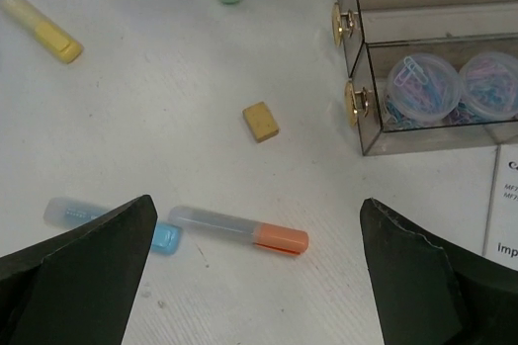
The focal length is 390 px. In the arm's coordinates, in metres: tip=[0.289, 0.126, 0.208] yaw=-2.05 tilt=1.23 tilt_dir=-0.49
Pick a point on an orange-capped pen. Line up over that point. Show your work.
Orange-capped pen: at (271, 237)
Going straight down, the gripper lands at: (261, 261)
Gap right in the image ≈ 0.008 m
Gap up in the image ≈ 0.017 m
Image right, in the arm's axes = (cos(yaw), sin(yaw)) = (cos(-2.05), sin(-2.05)) = (-0.461, -0.887)
Image up, in the arm's axes = (-sin(yaw), cos(yaw)) = (0.887, -0.461)
Move = gap right * image right + gap up * image up = 0.008 * (-0.461, -0.887) + 0.017 * (0.887, -0.461) = (0.011, -0.015) m
Target = tip + move = (0.289, 0.126) + (0.011, -0.015) = (0.300, 0.111) m
Distance to move = sqrt(0.011^2 + (-0.015)^2) = 0.019 m
Lined up to begin with (within 0.02 m)? 0.019 < 0.02, so yes
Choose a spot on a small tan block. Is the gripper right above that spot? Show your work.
Small tan block: at (258, 117)
Going straight down, the gripper lands at: (261, 261)
Gap right in the image ≈ -0.004 m
Gap up in the image ≈ 0.127 m
Image right, in the arm's axes = (cos(yaw), sin(yaw)) = (cos(-2.05), sin(-2.05)) = (-0.461, -0.887)
Image up, in the arm's axes = (-sin(yaw), cos(yaw)) = (0.887, -0.461)
Move = gap right * image right + gap up * image up = -0.004 * (-0.461, -0.887) + 0.127 * (0.887, -0.461) = (0.114, -0.055) m
Target = tip + move = (0.289, 0.126) + (0.114, -0.055) = (0.403, 0.071) m
Distance to move = sqrt(0.114^2 + (-0.055)^2) = 0.127 m
Lined up (within 0.02 m)? 0.127 >= 0.02, so no
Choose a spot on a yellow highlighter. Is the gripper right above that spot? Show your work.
Yellow highlighter: at (47, 33)
Going straight down, the gripper lands at: (261, 261)
Gap right in the image ≈ -0.215 m
Gap up in the image ≈ 0.216 m
Image right, in the arm's axes = (cos(yaw), sin(yaw)) = (cos(-2.05), sin(-2.05)) = (-0.461, -0.887)
Image up, in the arm's axes = (-sin(yaw), cos(yaw)) = (0.887, -0.461)
Move = gap right * image right + gap up * image up = -0.215 * (-0.461, -0.887) + 0.216 * (0.887, -0.461) = (0.291, 0.091) m
Target = tip + move = (0.289, 0.126) + (0.291, 0.091) = (0.580, 0.217) m
Distance to move = sqrt(0.291^2 + 0.091^2) = 0.305 m
Lined up (within 0.02 m)? 0.305 >= 0.02, so no
